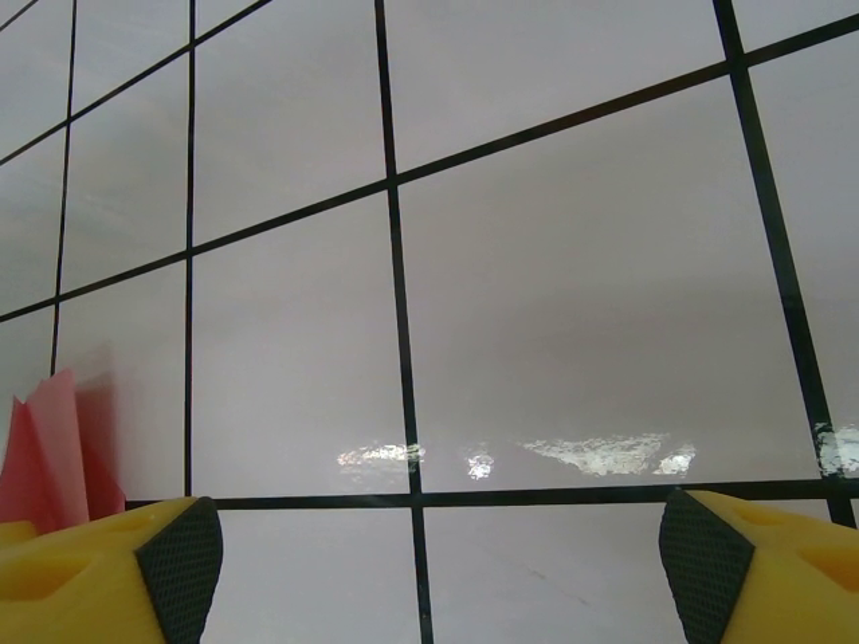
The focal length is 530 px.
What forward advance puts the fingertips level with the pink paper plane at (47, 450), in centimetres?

Close to 11.6 cm.

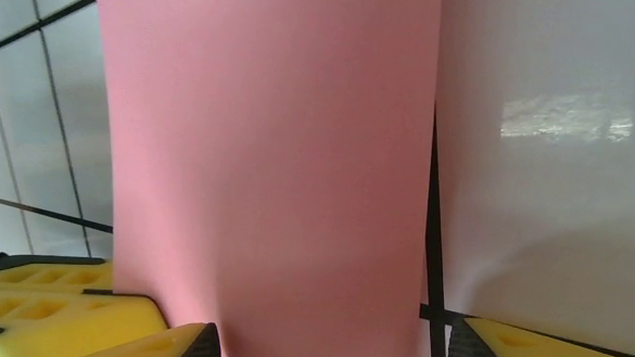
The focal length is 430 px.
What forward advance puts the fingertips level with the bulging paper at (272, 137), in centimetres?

Close to 2.5 cm.

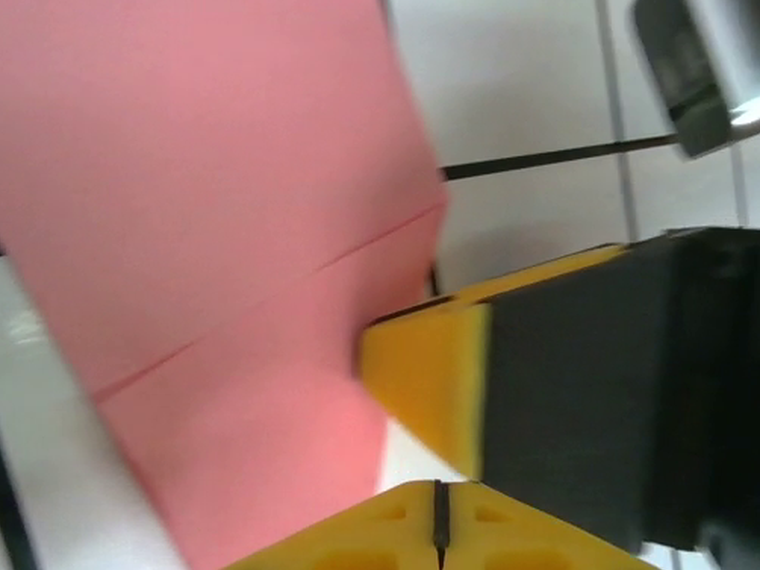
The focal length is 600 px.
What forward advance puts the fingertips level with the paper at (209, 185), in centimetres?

Close to 4.9 cm.

